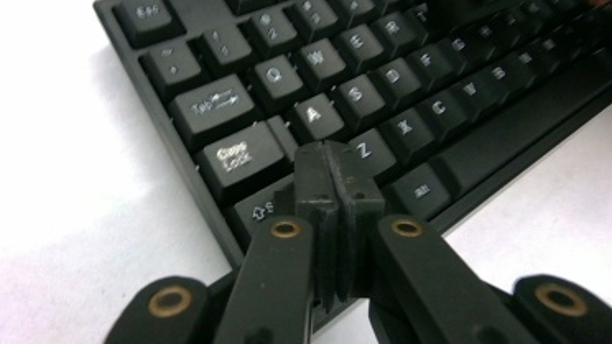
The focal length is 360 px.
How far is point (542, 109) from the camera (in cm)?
14.9
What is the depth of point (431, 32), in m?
0.149
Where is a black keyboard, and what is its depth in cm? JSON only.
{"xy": [285, 50], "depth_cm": 13.0}
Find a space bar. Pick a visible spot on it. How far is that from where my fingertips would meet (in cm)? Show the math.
Where the fingertips would meet: pixel (324, 170), depth ≈ 11.4 cm
Space bar: pixel (469, 160), depth ≈ 13.0 cm
Ahead = object depth - fingertip depth = 13.0 - 11.4 = 1.6 cm
Right of the fingertips ≈ 5.4 cm
Down from the fingertips ≈ -0.2 cm
Total distance = √(ahead² + right² + down²) = √(1.6² + 5.4² + (-0.2)²) = 5.6 cm
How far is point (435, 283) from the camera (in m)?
0.054
